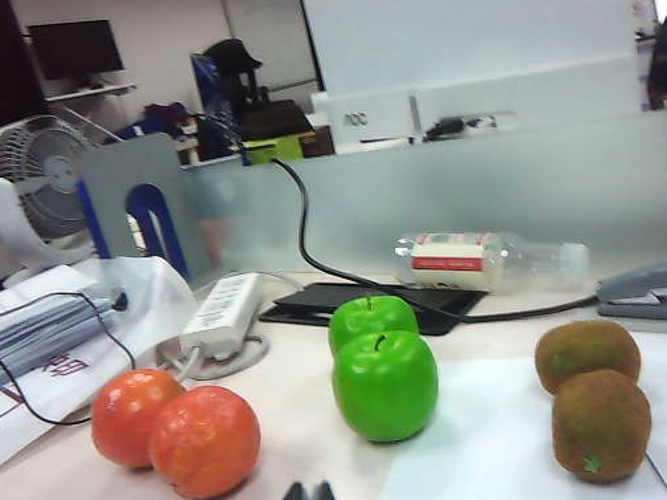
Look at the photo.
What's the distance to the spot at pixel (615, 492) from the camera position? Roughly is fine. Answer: 13 inches
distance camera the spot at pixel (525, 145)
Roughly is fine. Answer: 24 inches
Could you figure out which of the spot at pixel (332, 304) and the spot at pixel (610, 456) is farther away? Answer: the spot at pixel (332, 304)
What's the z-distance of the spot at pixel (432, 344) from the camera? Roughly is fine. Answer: 23 inches
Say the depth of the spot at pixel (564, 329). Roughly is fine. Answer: 17 inches
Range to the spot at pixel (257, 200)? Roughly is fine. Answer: 35 inches
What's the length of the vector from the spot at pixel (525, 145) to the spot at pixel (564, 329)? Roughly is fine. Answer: 10 inches
